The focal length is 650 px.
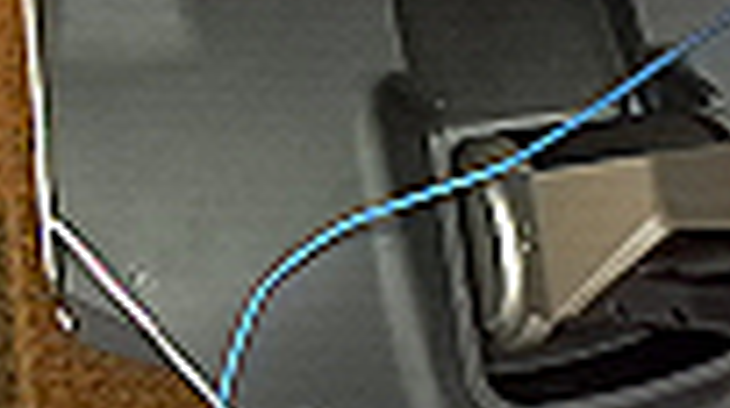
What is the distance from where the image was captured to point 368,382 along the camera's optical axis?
38.9 cm

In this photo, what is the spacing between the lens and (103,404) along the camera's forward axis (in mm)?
687

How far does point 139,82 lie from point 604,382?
0.344 meters

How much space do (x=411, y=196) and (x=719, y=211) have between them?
17.8cm

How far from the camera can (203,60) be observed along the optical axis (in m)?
0.415

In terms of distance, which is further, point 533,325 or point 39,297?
point 39,297

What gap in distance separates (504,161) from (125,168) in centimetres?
22.9

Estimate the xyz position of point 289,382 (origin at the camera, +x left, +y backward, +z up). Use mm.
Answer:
(43, -390, -104)

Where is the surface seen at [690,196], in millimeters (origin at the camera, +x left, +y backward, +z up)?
(-147, -282, 3)

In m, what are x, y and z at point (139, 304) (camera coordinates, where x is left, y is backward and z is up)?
(0.128, -0.389, -0.057)

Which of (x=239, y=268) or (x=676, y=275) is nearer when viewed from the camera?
(x=676, y=275)

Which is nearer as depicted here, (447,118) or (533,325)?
(533,325)

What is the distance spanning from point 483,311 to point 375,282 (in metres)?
0.067

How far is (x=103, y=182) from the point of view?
397 mm

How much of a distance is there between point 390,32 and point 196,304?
212 millimetres

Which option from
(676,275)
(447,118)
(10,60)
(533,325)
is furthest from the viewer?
(10,60)

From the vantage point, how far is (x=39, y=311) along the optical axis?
26.68 inches

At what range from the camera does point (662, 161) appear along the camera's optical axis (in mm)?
300

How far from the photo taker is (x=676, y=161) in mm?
289

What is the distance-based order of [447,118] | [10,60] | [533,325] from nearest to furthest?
1. [533,325]
2. [447,118]
3. [10,60]

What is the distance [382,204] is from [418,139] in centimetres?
5.0

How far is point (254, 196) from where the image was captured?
403 millimetres

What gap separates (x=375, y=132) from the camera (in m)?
0.415
